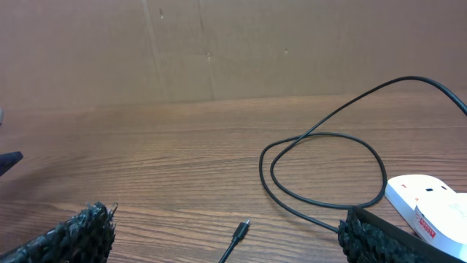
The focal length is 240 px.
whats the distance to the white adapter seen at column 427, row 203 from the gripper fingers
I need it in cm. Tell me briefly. About 26.0 cm straight-line.
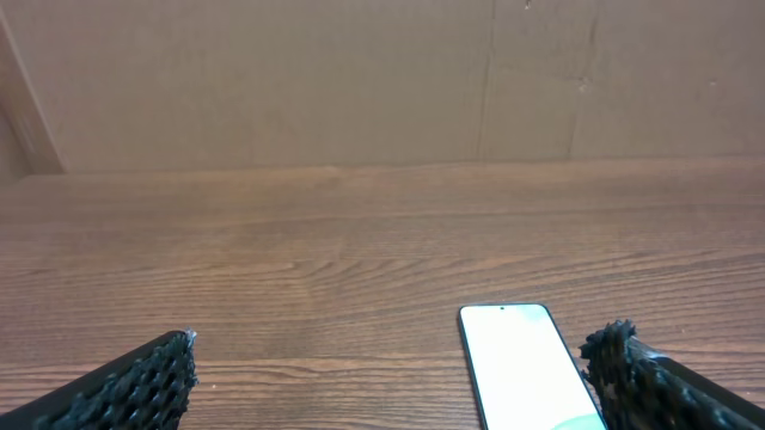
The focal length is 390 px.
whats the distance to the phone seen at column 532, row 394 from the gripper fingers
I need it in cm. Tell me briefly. About 20.9 cm straight-line.
